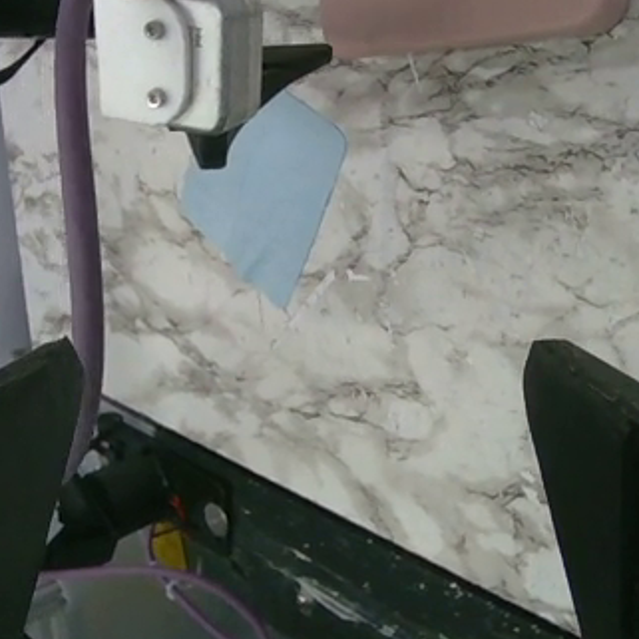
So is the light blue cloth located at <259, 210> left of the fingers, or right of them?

My answer: left.

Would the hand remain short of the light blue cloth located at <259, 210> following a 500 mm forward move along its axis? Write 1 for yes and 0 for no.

0

